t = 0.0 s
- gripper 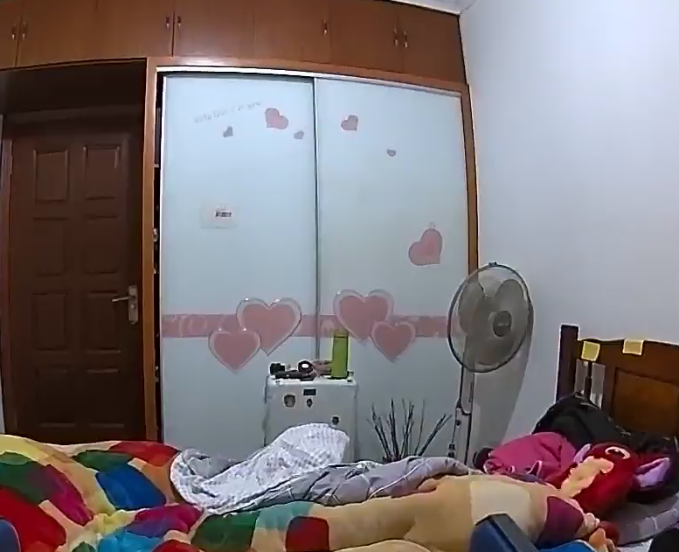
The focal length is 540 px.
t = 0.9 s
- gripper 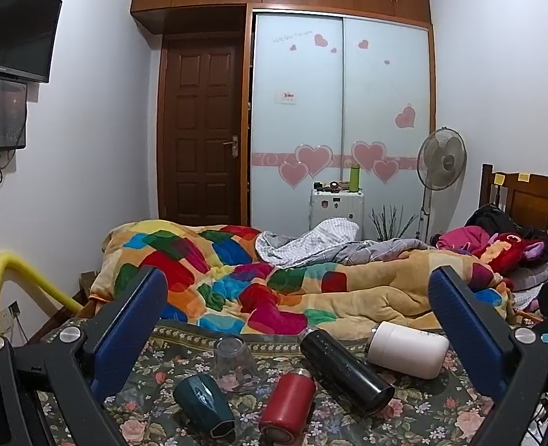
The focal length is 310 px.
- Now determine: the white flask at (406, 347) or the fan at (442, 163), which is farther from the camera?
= fan
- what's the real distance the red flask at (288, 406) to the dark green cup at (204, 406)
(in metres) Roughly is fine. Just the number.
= 0.1
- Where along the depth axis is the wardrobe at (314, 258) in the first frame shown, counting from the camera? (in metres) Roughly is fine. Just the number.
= 2.4
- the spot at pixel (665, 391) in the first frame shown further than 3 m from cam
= No
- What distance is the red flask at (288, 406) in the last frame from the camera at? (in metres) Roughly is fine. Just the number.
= 0.4
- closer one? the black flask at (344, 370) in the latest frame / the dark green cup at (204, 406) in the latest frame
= dark green cup
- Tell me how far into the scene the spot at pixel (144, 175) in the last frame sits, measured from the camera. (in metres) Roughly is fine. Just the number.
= 2.8
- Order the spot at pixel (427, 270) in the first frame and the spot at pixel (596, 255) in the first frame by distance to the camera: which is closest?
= spot at pixel (596, 255) in the first frame
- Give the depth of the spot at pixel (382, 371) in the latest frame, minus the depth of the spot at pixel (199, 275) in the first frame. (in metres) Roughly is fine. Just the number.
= -1.8
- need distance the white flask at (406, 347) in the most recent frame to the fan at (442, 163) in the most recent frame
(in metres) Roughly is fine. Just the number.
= 1.7
